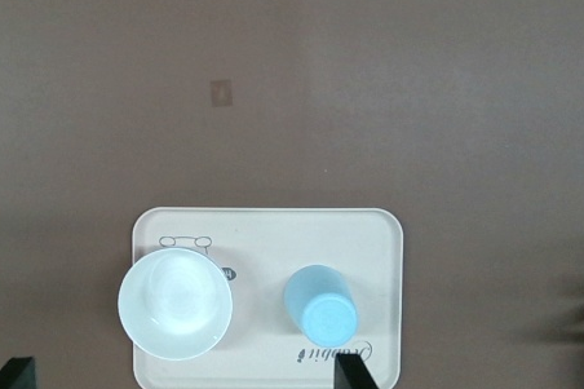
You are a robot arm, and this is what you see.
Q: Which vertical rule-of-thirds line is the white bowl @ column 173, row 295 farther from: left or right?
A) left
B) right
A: B
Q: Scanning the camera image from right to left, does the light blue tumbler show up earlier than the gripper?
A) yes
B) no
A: A
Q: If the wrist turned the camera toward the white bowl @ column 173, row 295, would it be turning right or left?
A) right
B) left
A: B
